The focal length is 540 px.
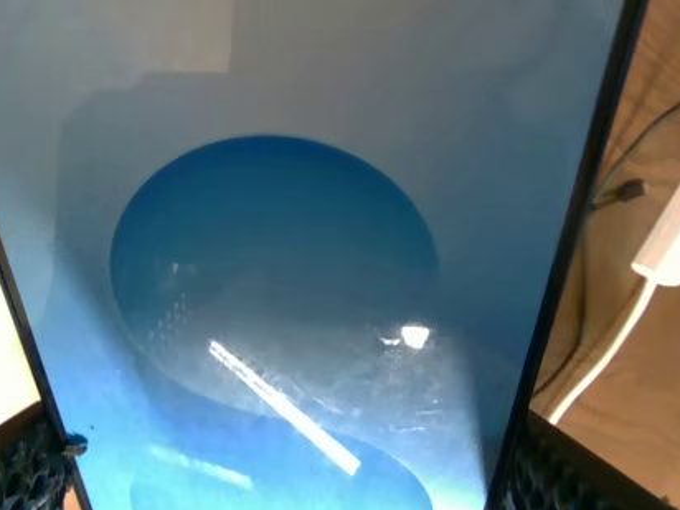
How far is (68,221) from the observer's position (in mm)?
66

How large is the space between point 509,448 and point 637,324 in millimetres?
561

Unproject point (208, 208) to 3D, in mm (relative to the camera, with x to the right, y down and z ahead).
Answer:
(-17, -6, 67)

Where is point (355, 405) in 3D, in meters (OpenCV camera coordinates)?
(0.002, 0.023, 0.084)

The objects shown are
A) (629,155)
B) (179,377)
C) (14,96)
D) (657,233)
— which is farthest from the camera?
(657,233)

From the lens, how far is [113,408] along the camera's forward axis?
0.083 m

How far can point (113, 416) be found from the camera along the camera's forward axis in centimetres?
8.3

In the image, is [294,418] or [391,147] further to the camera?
[294,418]

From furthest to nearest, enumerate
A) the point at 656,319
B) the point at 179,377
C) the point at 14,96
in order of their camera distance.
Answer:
the point at 656,319
the point at 179,377
the point at 14,96

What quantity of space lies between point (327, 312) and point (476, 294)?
2.0 centimetres

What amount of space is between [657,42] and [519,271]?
41.5 cm

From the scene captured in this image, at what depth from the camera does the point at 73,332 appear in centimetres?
7.5

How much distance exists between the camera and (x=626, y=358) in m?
0.600

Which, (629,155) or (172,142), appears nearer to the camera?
(172,142)

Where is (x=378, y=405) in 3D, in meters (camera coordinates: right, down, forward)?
(0.006, 0.023, 0.084)

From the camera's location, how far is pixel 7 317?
0.246 m

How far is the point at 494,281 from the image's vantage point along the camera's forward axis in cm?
7.4

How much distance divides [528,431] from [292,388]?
37 millimetres

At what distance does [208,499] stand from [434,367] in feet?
0.158

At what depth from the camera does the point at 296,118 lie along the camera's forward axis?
0.204 ft

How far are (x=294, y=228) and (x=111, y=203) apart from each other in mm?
24

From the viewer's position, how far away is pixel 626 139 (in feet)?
1.423
